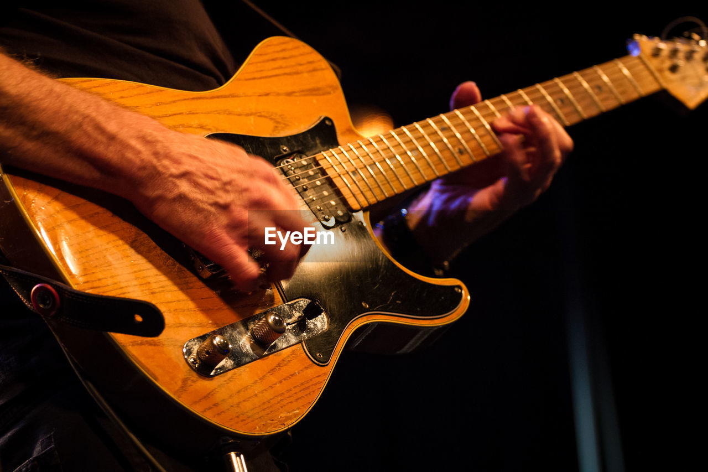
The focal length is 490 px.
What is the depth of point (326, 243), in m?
0.499
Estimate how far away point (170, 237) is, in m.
0.423
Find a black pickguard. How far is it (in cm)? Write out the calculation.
Location: (349, 260)
Edges: (260, 136), (402, 320)
Size in pixels = √((402 - 260)² + (320 - 136)²) = 232 px
Actual size ≈ 24.0 cm
Depth = focal length × actual size / size in pixels = 490 × 24.0 / 232 = 50.7 cm
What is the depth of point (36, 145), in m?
0.385
